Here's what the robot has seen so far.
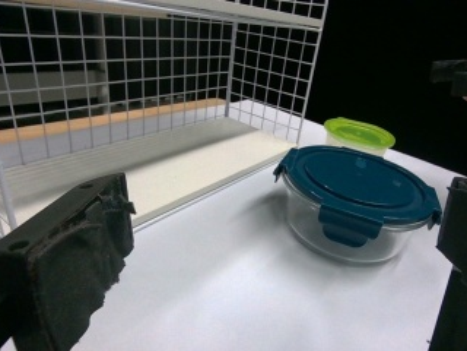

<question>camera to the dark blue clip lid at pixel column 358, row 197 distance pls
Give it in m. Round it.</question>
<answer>0.26</answer>
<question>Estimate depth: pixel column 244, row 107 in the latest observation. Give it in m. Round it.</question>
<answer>0.70</answer>
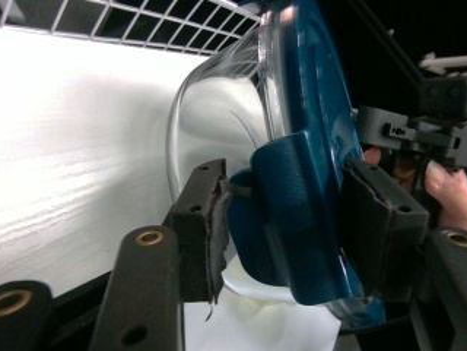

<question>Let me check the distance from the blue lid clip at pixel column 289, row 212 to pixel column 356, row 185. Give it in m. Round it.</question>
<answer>0.02</answer>
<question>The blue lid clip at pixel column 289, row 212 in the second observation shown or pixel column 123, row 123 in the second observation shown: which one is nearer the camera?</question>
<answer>blue lid clip at pixel column 289, row 212 in the second observation shown</answer>
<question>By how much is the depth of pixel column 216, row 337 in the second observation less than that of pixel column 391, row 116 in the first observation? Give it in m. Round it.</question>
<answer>0.45</answer>
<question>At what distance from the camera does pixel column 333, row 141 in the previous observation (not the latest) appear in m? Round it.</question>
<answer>0.45</answer>
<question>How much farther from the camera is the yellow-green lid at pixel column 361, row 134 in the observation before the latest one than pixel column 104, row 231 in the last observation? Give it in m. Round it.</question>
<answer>0.12</answer>
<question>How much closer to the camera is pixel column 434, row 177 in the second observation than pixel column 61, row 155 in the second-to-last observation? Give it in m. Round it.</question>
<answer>0.15</answer>
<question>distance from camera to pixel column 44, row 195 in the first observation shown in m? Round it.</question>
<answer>0.31</answer>
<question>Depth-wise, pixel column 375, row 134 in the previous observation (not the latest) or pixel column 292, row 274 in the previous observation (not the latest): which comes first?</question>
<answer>pixel column 292, row 274 in the previous observation (not the latest)</answer>
